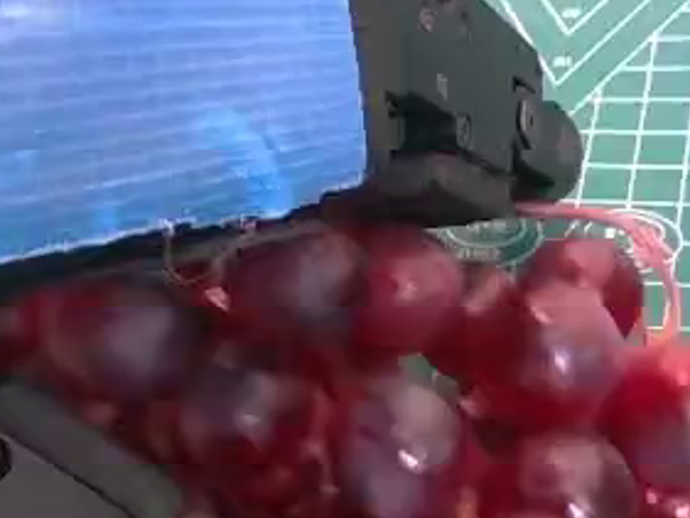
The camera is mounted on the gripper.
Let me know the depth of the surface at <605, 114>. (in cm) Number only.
21
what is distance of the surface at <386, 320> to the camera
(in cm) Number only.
11
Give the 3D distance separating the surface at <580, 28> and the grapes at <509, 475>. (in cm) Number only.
15
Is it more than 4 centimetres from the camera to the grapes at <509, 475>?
yep
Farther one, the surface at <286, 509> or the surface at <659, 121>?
surface at <659, 121>
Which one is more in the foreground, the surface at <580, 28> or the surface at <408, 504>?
surface at <408, 504>
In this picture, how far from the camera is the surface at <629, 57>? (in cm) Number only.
22
